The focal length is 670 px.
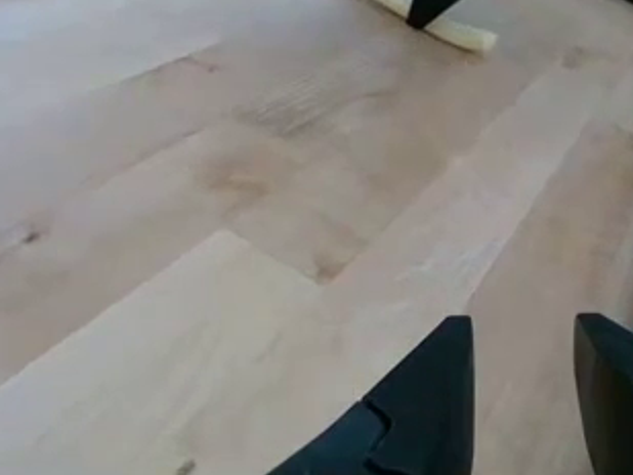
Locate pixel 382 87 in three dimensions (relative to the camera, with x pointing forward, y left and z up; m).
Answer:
(0.375, -0.038, 0.085)

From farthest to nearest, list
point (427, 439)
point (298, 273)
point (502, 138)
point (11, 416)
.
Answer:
1. point (502, 138)
2. point (298, 273)
3. point (11, 416)
4. point (427, 439)

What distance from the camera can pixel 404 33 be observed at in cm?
43.5

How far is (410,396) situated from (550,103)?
0.371m

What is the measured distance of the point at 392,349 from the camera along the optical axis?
9.36 inches

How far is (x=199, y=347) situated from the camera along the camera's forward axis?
0.743 ft

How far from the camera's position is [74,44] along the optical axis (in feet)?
1.133

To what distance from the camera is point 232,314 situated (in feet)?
0.783

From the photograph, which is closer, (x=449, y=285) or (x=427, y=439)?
(x=427, y=439)

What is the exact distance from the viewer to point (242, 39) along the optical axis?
0.382 metres

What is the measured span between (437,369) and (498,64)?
38.8 cm

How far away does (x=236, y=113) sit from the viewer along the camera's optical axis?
328mm

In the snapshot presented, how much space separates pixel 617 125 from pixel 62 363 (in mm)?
344

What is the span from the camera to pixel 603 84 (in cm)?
44.4

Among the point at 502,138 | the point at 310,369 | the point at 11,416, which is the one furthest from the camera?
the point at 502,138

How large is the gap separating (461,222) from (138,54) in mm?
182

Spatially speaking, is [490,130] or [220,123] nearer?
[220,123]

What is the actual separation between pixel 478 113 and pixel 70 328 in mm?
247

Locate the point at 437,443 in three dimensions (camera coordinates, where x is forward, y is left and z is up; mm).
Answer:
(66, -12, -21)

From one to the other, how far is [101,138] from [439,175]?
150 millimetres

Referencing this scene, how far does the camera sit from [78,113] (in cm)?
30.6

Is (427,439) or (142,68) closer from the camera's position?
(427,439)

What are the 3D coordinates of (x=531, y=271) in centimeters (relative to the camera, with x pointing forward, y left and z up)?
(28.2, -9.5, -1.5)
